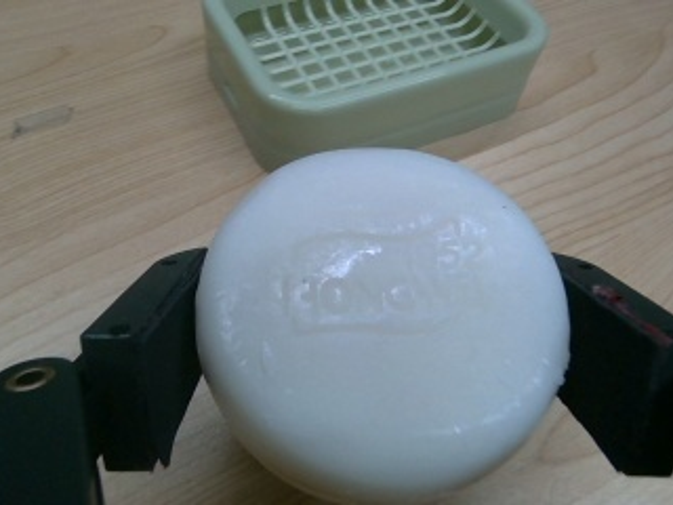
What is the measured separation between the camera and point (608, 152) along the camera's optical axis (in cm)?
19.5

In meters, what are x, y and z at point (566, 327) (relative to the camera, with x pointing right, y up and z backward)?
(0.039, -0.013, -0.078)

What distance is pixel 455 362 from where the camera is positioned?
0.070m

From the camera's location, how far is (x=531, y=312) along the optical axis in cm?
7.5

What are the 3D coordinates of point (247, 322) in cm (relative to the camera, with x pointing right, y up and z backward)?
(-1.4, -1.1, -7.2)

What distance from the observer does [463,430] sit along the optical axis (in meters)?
0.066

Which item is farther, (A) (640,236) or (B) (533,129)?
(B) (533,129)

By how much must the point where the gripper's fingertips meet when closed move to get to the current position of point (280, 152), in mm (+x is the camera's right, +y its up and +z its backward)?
(-26, 42, -44)

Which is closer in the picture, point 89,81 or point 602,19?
point 89,81

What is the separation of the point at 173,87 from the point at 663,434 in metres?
0.192

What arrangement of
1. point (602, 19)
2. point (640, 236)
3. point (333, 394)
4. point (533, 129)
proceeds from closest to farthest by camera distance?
point (333, 394) → point (640, 236) → point (533, 129) → point (602, 19)

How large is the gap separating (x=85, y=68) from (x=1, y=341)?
119 mm

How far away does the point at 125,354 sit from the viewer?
6.4 centimetres

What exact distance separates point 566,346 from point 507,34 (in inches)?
6.05

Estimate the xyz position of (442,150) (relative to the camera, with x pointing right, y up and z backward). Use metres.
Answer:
(0.043, 0.041, -0.185)

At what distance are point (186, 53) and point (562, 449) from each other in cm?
20.6

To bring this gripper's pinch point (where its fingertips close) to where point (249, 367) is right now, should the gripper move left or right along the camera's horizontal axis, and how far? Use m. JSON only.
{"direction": "left", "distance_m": 0.020}

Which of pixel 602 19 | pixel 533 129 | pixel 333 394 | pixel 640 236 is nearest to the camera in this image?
pixel 333 394

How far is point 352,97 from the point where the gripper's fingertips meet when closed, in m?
0.066

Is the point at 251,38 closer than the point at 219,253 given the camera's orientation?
No

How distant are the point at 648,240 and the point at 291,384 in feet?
0.537

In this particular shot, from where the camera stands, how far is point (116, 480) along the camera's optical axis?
0.105 meters

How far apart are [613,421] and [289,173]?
69mm

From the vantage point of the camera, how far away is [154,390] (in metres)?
0.068

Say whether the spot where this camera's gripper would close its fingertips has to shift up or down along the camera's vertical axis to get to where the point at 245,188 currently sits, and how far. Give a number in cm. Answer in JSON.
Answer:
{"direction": "up", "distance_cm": 3.1}

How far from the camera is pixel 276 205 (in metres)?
0.081

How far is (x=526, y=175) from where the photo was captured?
0.601 feet
